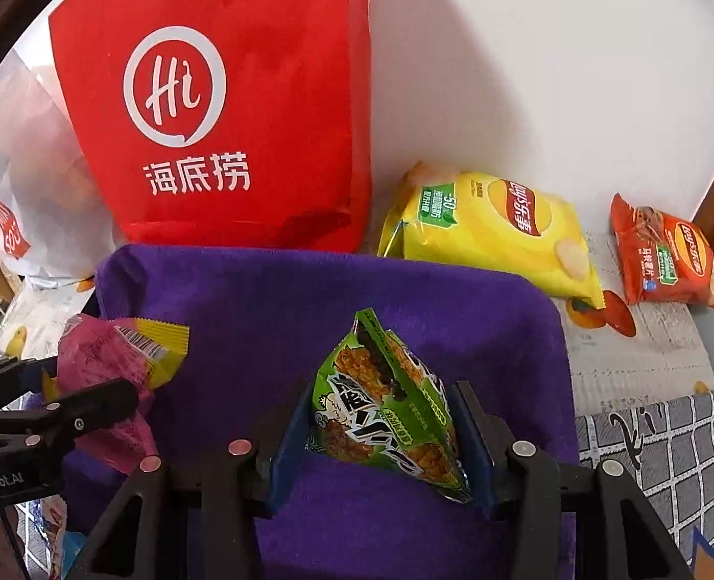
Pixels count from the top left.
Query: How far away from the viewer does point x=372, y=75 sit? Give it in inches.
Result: 8.6 inches
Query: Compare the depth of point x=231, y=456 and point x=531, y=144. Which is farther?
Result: point x=531, y=144
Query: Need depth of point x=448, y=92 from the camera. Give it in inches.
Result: 8.8 inches
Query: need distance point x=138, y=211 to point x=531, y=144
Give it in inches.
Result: 14.0 inches
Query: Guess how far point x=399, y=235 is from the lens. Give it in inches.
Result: 8.5 inches
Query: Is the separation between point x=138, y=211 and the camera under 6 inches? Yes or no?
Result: no
